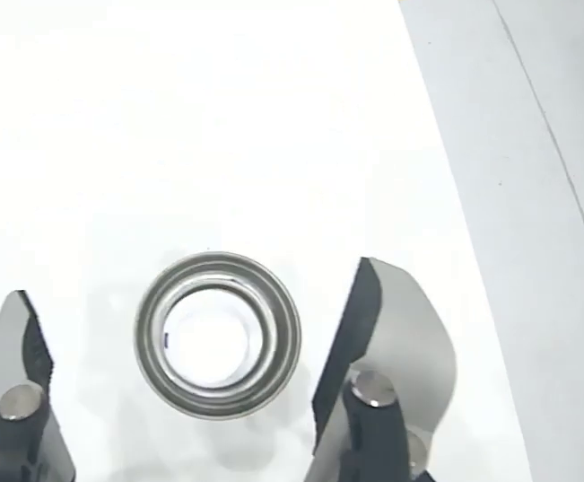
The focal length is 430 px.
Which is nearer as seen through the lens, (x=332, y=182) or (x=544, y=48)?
(x=332, y=182)

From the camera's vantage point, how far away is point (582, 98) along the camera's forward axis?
0.959m

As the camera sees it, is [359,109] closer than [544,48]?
Yes

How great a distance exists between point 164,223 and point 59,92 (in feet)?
0.289

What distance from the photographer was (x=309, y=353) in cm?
20.2

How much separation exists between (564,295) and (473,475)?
812 millimetres

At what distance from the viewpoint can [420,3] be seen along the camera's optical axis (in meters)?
0.960

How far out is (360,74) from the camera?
0.218 m

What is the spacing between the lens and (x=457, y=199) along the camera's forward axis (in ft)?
0.710

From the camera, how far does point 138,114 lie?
20.6 centimetres

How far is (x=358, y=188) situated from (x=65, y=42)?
0.165m

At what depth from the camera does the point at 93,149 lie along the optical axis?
202 millimetres

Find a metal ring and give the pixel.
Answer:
(157, 337)

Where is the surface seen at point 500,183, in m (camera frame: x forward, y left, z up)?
(0.914, -0.395, 0.107)

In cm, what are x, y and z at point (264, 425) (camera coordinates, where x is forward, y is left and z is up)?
(19.7, 1.3, -8.5)

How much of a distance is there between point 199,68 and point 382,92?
89 millimetres

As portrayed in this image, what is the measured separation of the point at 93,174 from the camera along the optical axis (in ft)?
0.659

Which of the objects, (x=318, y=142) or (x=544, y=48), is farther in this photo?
(x=544, y=48)
